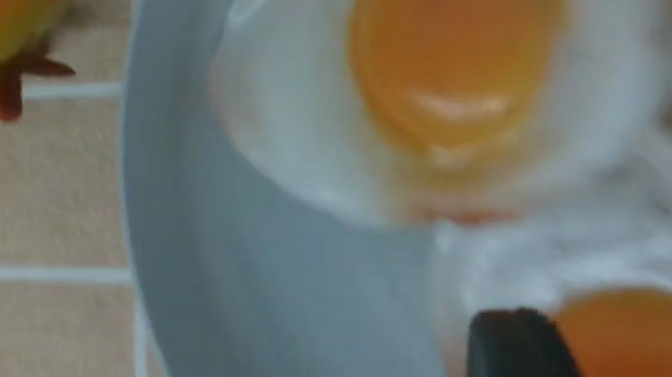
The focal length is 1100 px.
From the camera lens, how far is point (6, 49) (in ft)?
0.655

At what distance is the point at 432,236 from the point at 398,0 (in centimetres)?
4.3

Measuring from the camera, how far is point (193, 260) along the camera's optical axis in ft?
0.719

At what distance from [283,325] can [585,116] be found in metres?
0.071

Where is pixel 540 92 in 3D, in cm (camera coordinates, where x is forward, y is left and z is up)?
(19.2, -3.5, 1.6)

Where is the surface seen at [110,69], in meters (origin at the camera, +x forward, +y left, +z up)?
(0.233, 0.048, 0.026)

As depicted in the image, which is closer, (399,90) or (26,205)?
(399,90)

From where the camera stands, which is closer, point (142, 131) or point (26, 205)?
point (142, 131)

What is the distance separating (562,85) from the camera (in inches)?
7.54

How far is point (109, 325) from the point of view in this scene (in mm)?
233

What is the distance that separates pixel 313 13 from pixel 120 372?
0.282 ft

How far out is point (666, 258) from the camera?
0.622ft

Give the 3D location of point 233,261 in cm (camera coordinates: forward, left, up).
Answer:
(22.1, 2.1, -1.5)

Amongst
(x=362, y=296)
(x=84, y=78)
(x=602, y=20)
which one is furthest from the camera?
(x=84, y=78)

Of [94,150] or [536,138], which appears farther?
[94,150]

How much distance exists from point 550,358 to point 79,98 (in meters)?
0.156

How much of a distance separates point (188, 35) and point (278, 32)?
0.018 meters

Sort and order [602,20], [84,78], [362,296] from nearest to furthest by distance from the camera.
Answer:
[602,20]
[362,296]
[84,78]

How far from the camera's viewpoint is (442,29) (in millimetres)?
194

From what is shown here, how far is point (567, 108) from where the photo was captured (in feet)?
0.631

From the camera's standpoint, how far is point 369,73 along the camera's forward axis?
20.2 centimetres

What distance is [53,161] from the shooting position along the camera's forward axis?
0.237 meters
